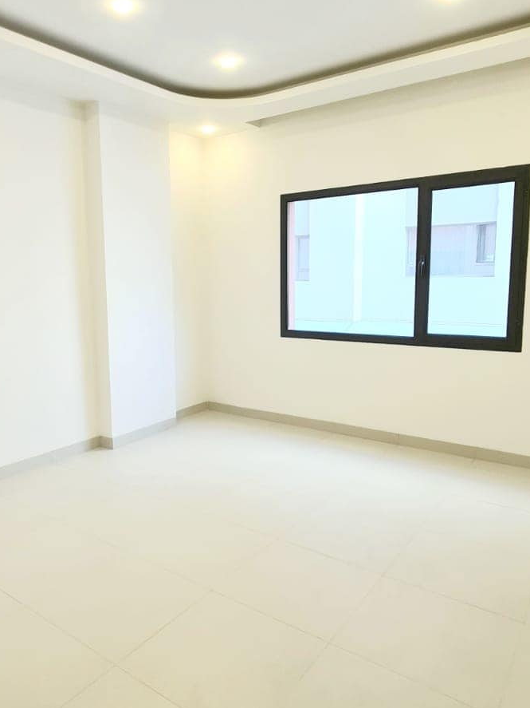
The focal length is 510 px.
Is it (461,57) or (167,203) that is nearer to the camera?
(461,57)

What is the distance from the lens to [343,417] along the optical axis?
466 cm

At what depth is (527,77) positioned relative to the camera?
3595mm

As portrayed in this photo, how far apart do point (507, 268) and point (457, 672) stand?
9.14ft

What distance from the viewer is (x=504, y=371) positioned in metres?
3.90

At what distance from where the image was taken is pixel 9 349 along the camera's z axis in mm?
3533

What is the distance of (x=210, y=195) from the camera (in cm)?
510

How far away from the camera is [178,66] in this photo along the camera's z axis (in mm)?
3610

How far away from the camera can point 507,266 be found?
12.6ft

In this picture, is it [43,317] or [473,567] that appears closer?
[473,567]

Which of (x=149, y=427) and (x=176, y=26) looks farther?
(x=149, y=427)

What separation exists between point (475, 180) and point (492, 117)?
0.43 meters

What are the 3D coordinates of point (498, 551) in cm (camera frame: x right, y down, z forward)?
(119, 102, 281)

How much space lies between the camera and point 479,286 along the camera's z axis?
4.23m

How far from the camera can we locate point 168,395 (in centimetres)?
482

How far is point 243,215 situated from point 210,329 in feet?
4.01

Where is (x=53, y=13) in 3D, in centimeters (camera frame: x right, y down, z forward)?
(-121, -192, 272)

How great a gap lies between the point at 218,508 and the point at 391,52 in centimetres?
328

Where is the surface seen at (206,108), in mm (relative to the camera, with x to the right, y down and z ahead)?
(-510, -2033, 4128)

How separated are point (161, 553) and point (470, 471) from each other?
235 centimetres

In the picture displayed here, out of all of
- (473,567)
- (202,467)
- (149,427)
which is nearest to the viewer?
(473,567)

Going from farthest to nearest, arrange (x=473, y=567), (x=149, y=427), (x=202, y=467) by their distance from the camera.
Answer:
1. (x=149, y=427)
2. (x=202, y=467)
3. (x=473, y=567)

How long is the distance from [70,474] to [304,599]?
2.12 m
